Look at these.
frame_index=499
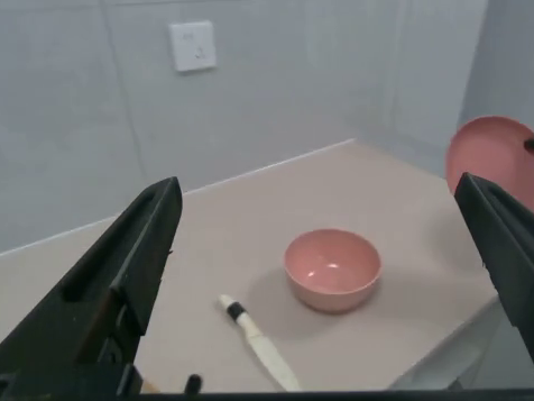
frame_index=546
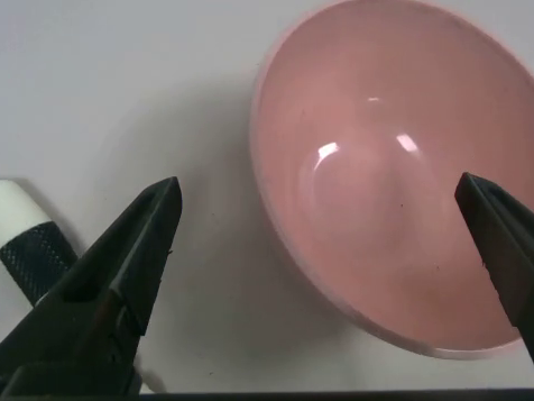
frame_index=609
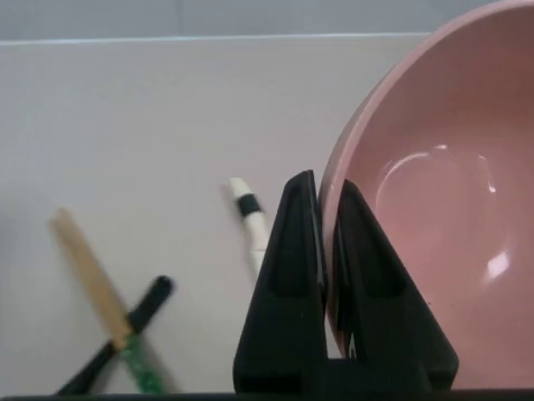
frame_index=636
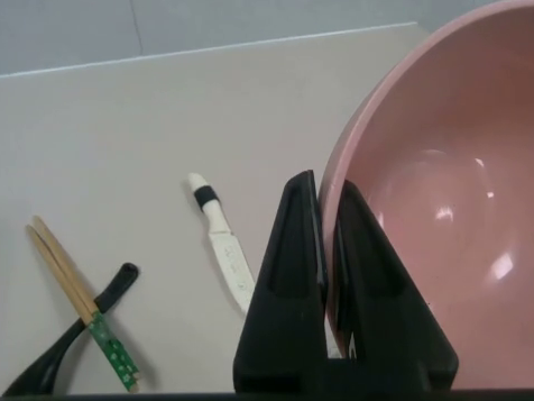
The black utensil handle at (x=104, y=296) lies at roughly 33.7 centimeters from the camera.
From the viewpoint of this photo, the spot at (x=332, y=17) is 77.8 centimeters away.
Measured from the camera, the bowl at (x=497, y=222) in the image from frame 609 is 16.0 centimeters away.
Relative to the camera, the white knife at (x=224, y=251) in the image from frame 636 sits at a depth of 38.0 centimeters.
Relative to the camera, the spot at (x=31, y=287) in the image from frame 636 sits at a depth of 35.2 centimeters.
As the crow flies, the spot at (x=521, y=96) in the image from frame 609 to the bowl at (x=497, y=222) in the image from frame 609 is 5.6 centimeters.
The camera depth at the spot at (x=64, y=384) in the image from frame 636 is 29.3 centimeters.
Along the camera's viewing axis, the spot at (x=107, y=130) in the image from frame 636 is 53.2 centimeters out.
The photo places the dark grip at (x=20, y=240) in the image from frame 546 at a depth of 15.9 centimeters.
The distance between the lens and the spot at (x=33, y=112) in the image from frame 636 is 55.1 centimeters.
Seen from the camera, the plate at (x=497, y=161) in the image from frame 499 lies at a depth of 53.5 centimeters.
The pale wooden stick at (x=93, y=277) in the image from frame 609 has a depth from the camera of 31.5 centimeters.
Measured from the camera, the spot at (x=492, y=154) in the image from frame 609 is 15.8 centimeters away.
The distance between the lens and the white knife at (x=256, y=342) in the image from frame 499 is 50.1 centimeters.
